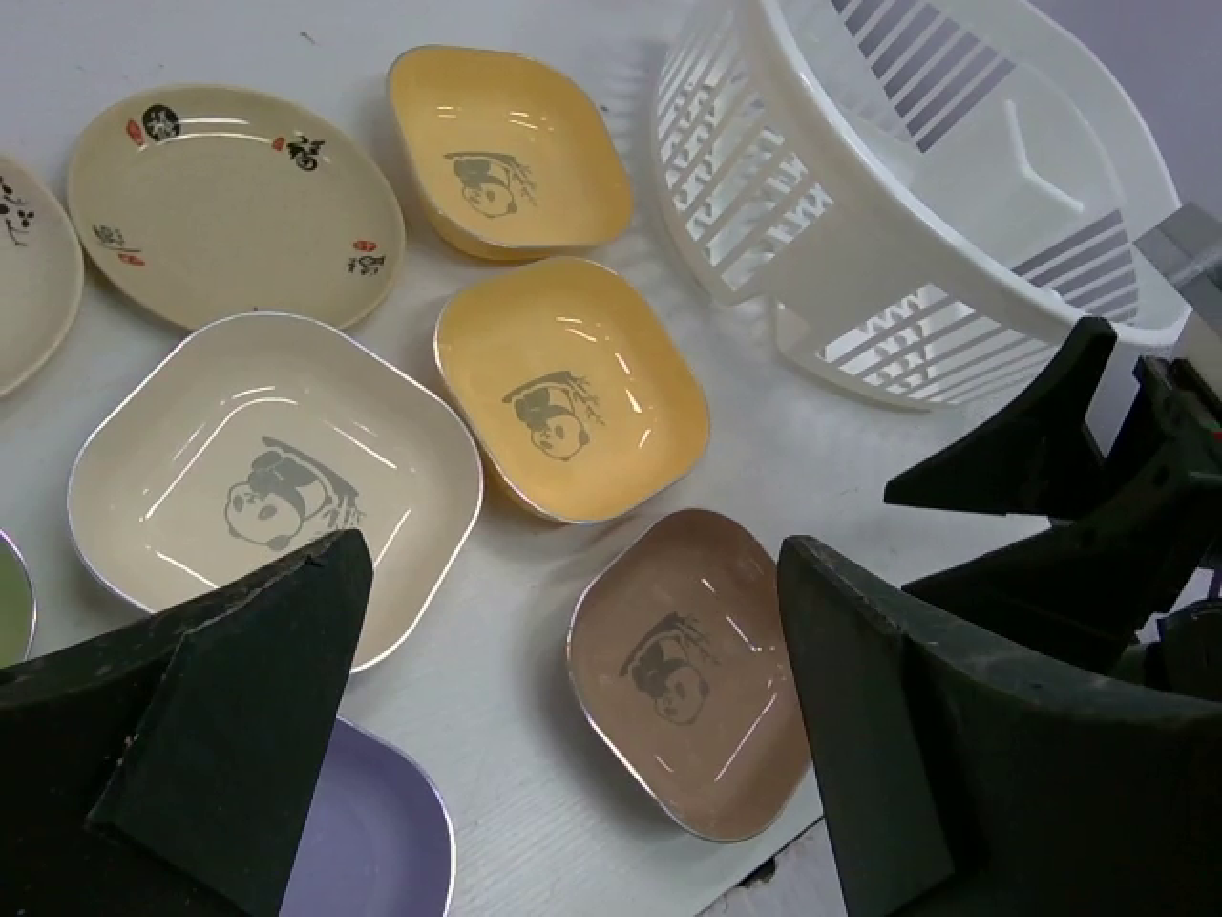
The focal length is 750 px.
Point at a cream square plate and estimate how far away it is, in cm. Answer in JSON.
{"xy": [273, 434], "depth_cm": 34.7}
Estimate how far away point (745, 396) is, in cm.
50.1
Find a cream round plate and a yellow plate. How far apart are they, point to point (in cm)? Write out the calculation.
Cream round plate: pixel (218, 199), depth: about 37.4 cm
Yellow plate: pixel (579, 396), depth: about 43.5 cm
Difference across the image: about 20.3 cm
Depth difference = 43.5 - 37.4 = 6.1 cm
Distance = sqrt(difference across the image^2 + depth difference^2) = sqrt(20.3^2 + 6.1^2) = 21.2 cm
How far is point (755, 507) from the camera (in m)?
0.469
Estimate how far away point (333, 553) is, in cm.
13.4
